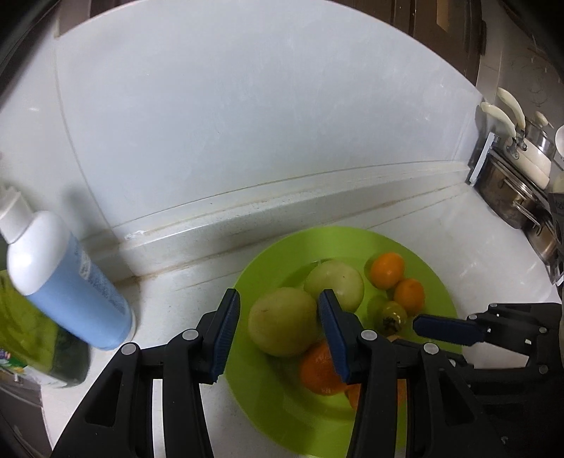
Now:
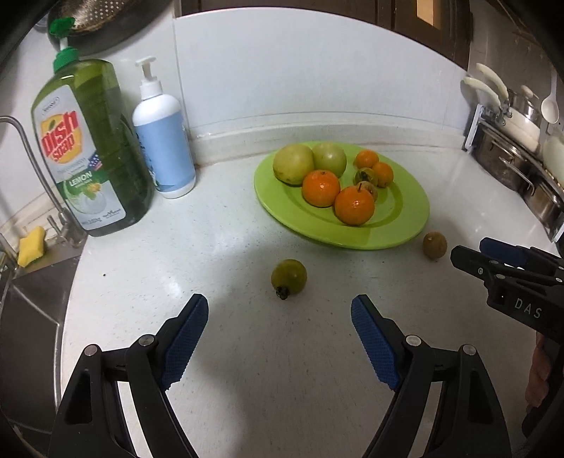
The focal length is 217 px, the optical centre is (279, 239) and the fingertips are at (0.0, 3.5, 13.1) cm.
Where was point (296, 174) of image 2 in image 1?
[288, 347]
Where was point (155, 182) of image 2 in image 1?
[86, 342]
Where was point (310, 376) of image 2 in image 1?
out of view
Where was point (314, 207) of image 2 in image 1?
[319, 395]
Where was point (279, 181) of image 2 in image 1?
[261, 352]
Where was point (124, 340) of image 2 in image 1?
out of view
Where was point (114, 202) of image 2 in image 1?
[48, 378]
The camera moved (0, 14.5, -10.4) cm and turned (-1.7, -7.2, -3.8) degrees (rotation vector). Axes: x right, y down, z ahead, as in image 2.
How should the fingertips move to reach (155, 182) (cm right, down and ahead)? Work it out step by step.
Match in image 1: (86, 342)
Lens distortion: too large to triangulate
Depth ≈ 24.0 cm
Right of the camera ≈ -15.9 cm
Down from the camera ≈ -7.3 cm
Offset = (right, down, depth) - fingertips = (-15.9, -7.3, 24.0) - (0.0, 3.5, 13.1) = (-15.9, -10.8, 10.9) cm
Between the fingers? no
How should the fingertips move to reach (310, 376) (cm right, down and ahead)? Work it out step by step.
Match in image 1: out of view, so can't triangulate
Depth ≈ 12.7 cm
Right of the camera ≈ 2.1 cm
Down from the camera ≈ 9.5 cm
Offset = (right, down, depth) - fingertips = (2.1, 9.5, 12.7) - (0.0, 3.5, 13.1) = (2.1, 6.0, -0.4) cm
Between the fingers? no
